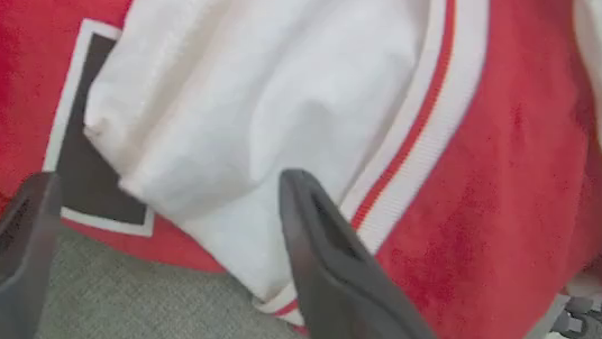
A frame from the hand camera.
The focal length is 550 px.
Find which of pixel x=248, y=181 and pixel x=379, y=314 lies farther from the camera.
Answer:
pixel x=248, y=181
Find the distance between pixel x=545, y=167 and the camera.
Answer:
approx. 16.9 cm
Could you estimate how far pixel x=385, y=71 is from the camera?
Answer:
approx. 14.6 cm
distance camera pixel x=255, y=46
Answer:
approx. 12.1 cm
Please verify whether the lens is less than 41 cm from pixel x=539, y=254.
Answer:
yes
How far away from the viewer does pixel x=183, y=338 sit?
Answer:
approx. 15.5 cm
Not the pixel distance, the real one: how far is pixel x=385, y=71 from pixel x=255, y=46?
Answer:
approx. 4.0 cm
